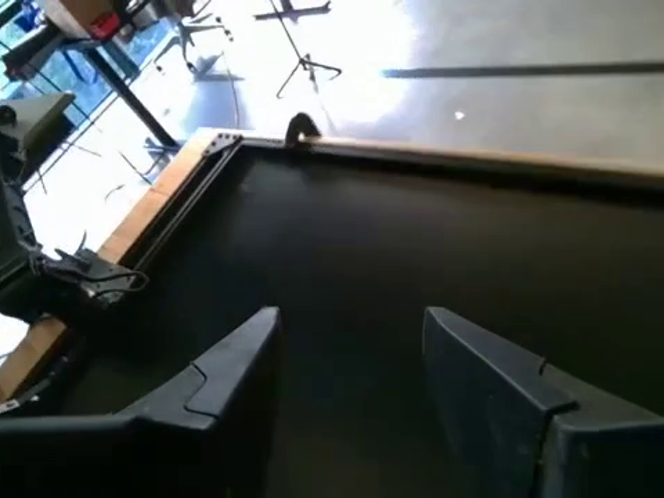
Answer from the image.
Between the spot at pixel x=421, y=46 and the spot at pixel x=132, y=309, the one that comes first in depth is the spot at pixel x=132, y=309.
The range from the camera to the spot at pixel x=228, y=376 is 6.8 centimeters.
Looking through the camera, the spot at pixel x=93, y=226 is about 253.4 centimeters away.
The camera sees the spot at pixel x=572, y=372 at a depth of 38.1 centimeters.
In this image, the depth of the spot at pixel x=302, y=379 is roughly 47.8 centimeters.
